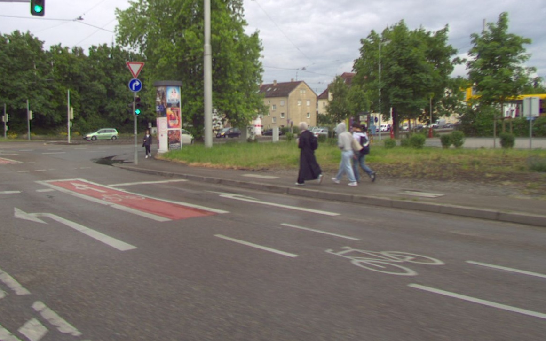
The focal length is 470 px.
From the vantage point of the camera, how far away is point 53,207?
31.5 ft

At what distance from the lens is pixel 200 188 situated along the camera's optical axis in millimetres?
14014

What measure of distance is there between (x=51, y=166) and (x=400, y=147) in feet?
51.7

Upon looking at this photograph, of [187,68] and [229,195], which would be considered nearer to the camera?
[229,195]

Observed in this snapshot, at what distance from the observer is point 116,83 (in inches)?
2563

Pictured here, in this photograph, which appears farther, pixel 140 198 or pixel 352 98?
pixel 352 98

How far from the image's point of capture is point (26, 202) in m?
10.3

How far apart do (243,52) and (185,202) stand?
20.5 metres

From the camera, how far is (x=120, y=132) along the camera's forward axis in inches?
2641

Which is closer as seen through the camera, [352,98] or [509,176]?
[509,176]

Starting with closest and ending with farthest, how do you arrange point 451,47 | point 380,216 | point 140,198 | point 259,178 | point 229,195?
point 380,216
point 140,198
point 229,195
point 259,178
point 451,47

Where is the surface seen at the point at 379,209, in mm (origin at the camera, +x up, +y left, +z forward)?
(-726, -2062, 9665)

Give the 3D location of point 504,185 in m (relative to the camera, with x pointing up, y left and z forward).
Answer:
(-0.30, -5.13, 11.34)

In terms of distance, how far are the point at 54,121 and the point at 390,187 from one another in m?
54.9

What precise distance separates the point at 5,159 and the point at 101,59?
4420 centimetres

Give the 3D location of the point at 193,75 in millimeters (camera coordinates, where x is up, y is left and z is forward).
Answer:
(6005, 5229, 29989)

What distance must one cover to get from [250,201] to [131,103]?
6141 cm

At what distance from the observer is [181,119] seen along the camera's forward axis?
25.7 metres

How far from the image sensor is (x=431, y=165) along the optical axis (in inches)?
600

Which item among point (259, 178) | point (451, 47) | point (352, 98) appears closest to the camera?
point (259, 178)

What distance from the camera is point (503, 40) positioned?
76.2ft

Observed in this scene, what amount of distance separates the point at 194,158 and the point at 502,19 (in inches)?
604

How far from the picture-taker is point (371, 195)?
35.0ft
